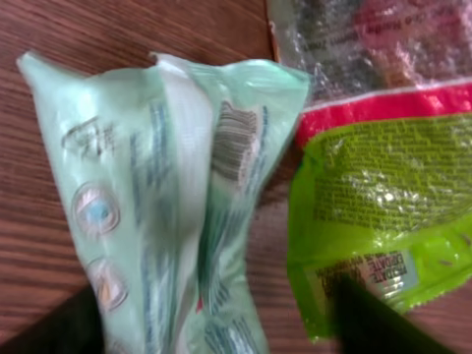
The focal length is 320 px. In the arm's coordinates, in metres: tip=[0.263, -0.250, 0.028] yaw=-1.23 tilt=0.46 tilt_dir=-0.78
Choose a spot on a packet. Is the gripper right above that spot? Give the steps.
Packet: pixel (415, 203)
Spot straight below the gripper: (182, 236)
Error right in the image ~ 0.066 m
Error up in the image ~ 0.022 m
Image right, in the arm's axes = (cos(yaw), sin(yaw)) = (cos(-1.23), sin(-1.23)) = (0.334, -0.942)
Image up, in the arm's axes = (-sin(yaw), cos(yaw)) = (0.942, 0.334)
Move = error right * image right + error up * image up = 0.066 * (0.334, -0.942) + 0.022 * (0.942, 0.334) = (0.043, -0.055) m
Goal = tip + move = (0.263, -0.250) + (0.043, -0.055) = (0.306, -0.305) m
Length of the move = sqrt(0.043**2 + (-0.055)**2) = 0.070 m
Lined up (within 0.02 m)? 0.070 >= 0.02, so no
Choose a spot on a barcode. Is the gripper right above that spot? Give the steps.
Barcode: pixel (234, 129)
Spot straight below the gripper: (182, 236)
Error right in the image ~ 0.006 m
Error up in the image ~ 0.047 m
Image right, in the arm's axes = (cos(yaw), sin(yaw)) = (cos(-1.23), sin(-1.23)) = (0.334, -0.942)
Image up, in the arm's axes = (-sin(yaw), cos(yaw)) = (0.942, 0.334)
Move = error right * image right + error up * image up = 0.006 * (0.334, -0.942) + 0.047 * (0.942, 0.334) = (0.046, 0.010) m
Goal = tip + move = (0.263, -0.250) + (0.046, 0.010) = (0.309, -0.240) m
Length of the move = sqrt(0.046**2 + 0.010**2) = 0.047 m
Lined up (within 0.02 m)? 0.047 >= 0.02, so no
